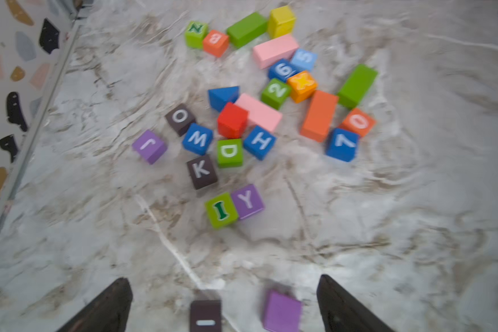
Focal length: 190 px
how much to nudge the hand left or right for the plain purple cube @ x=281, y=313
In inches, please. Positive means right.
2.0
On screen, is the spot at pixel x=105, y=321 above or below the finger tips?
below
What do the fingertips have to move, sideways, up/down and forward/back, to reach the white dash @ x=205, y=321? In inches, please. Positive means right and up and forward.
[-0.7, -3.8, 1.4]
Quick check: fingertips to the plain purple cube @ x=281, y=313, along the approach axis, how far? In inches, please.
1.6
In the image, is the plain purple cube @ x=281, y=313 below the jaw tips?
yes
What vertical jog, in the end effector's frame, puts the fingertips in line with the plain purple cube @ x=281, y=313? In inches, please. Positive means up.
-3.6
